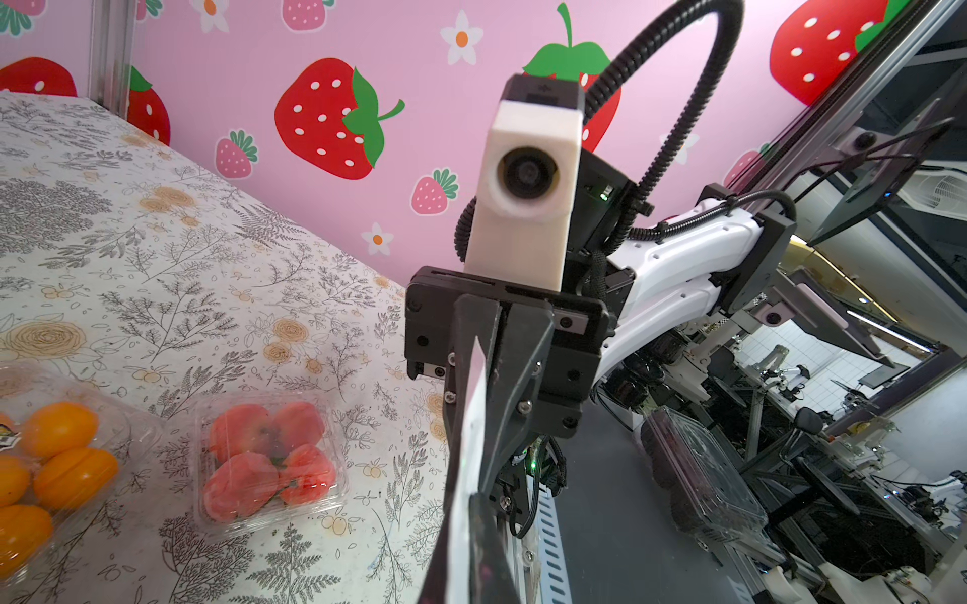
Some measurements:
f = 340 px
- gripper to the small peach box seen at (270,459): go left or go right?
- left
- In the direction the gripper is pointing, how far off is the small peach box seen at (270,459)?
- 4.4 inches
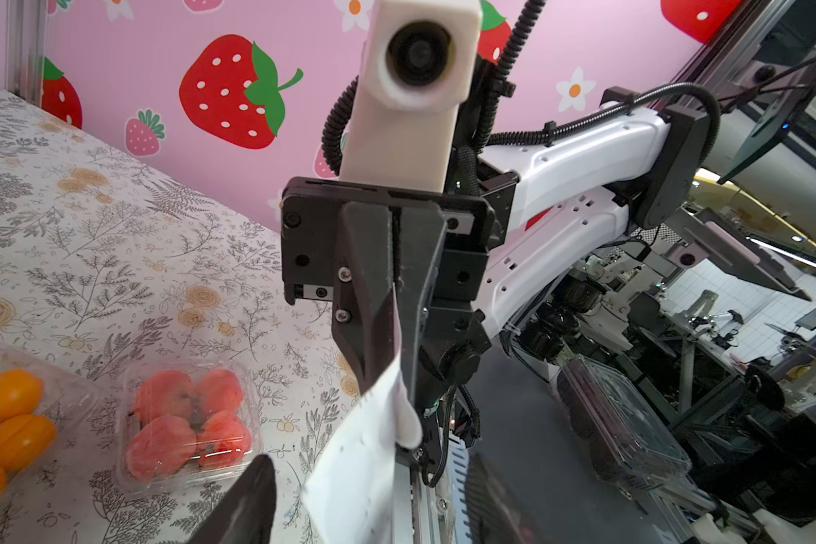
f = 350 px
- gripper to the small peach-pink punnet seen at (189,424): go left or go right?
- left
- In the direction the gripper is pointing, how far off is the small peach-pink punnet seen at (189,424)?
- 4.8 inches
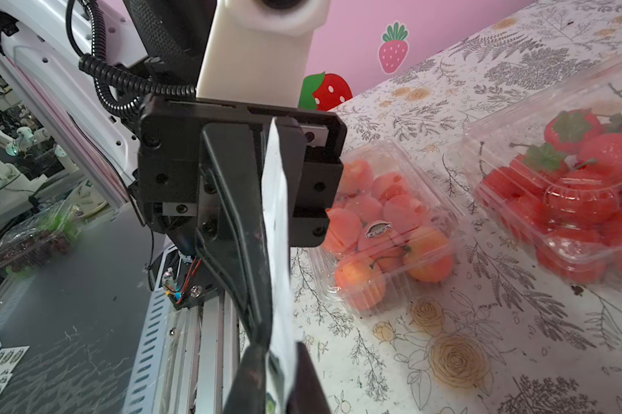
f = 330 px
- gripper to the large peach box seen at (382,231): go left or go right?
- right
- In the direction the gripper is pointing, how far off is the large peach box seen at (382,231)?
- 7.5 inches
